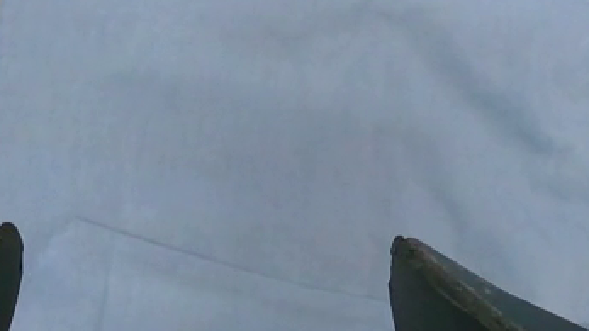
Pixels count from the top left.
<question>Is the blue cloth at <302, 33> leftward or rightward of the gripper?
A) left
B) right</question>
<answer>B)</answer>
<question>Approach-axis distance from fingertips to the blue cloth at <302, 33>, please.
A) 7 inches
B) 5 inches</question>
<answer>A)</answer>
